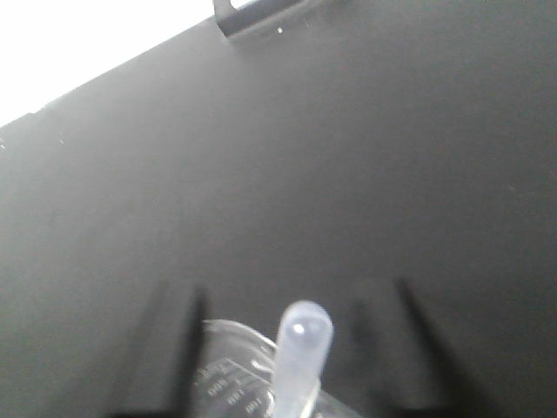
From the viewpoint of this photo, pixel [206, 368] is 19.3 centimeters away.
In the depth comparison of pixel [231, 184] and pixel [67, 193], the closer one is pixel [231, 184].
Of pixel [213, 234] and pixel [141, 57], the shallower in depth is pixel [213, 234].
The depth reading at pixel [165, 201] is 38.5 centimeters.
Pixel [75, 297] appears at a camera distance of 36.5 centimeters.
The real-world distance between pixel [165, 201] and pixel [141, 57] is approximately 37.8 centimeters.
